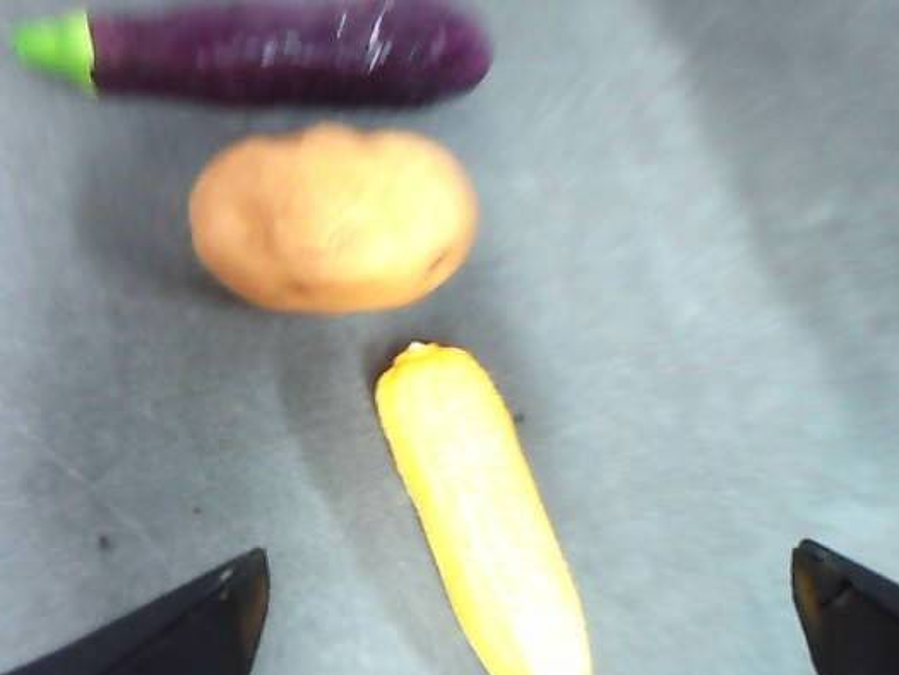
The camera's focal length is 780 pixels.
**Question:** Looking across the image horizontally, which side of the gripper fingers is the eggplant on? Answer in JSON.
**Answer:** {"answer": "left"}

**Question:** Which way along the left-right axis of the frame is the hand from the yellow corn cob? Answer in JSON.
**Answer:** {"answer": "right"}

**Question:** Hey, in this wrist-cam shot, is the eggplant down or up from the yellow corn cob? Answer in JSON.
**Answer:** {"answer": "up"}

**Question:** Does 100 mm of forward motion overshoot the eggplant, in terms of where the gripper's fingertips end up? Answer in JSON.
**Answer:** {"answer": false}

